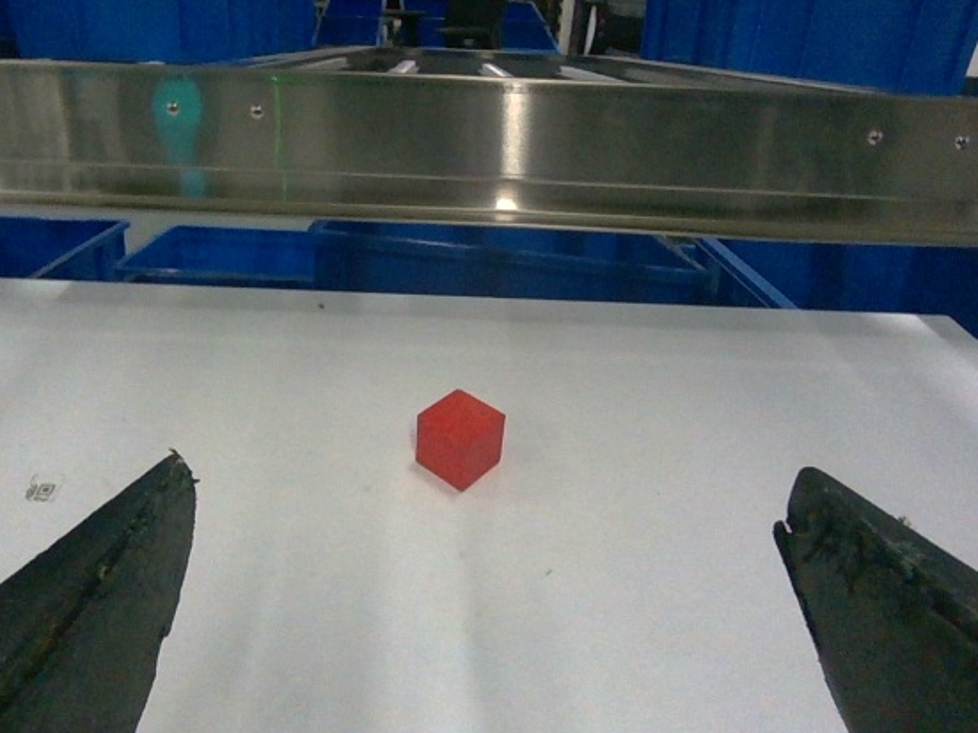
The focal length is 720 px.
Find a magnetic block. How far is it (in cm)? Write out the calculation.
Position in the image: (460, 437)
Opposite edges: (422, 413), (497, 463)
Size in the image = √((497 − 422)² + (463 − 413)²) = 90 px
Actual size ≈ 5.2 cm
Depth = focal length × actual size / size in the image = 720 × 5.2 / 90 = 41.6 cm
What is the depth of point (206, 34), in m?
0.936
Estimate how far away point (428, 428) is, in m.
0.390
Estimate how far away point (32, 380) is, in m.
0.469
